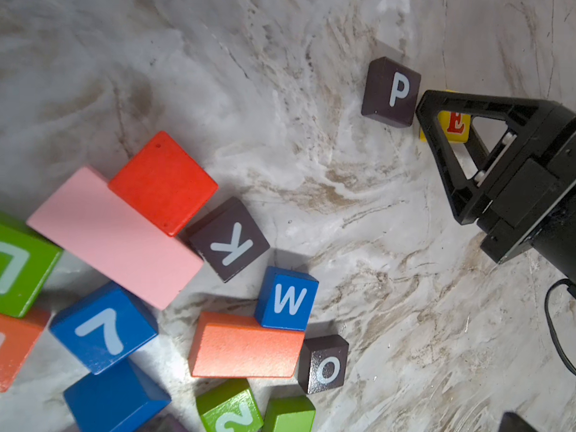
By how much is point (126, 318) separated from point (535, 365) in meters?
0.444

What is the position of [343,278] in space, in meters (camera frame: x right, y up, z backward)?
(0.039, -0.040, -0.214)

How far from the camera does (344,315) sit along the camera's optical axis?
0.219m

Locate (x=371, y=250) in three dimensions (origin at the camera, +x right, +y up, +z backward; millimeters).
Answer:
(60, -23, -220)

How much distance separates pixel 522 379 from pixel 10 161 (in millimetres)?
481

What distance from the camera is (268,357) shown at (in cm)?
18.4

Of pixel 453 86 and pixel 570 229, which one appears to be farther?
pixel 453 86

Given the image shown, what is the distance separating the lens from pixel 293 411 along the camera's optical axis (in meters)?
0.199

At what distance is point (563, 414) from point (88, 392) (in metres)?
0.611

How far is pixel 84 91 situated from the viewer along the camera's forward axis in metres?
0.151

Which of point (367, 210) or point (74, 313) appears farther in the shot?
point (367, 210)

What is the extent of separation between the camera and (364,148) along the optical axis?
0.673 feet

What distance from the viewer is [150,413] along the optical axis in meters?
0.170

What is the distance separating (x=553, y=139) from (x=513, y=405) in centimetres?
36.6

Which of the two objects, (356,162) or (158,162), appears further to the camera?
(356,162)

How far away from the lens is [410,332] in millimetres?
249

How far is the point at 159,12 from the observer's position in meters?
0.156

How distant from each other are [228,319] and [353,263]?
0.291 ft

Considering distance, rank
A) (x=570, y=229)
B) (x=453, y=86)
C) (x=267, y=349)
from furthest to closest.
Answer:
(x=453, y=86), (x=267, y=349), (x=570, y=229)

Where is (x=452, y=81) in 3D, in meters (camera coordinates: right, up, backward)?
(0.118, 0.089, -0.224)

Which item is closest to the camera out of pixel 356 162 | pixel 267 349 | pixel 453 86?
pixel 267 349

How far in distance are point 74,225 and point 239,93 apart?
0.298ft

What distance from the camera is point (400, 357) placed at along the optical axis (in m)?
0.248
